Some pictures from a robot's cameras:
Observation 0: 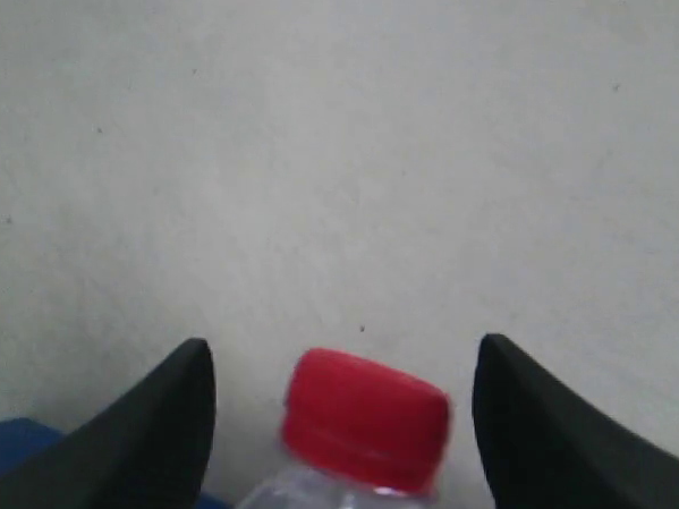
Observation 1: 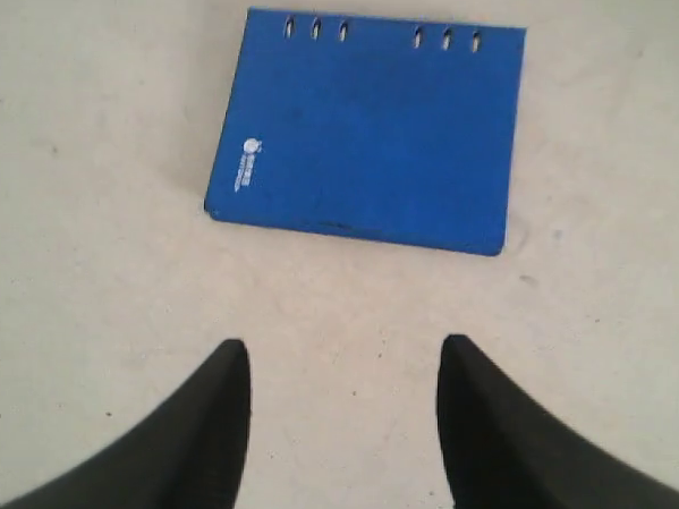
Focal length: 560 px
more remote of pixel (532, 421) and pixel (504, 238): pixel (504, 238)
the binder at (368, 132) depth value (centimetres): 36
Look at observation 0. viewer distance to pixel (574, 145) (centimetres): 18
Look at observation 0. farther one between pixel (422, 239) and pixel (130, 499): pixel (422, 239)
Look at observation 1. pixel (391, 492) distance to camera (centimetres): 32
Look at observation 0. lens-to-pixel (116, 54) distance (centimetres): 20
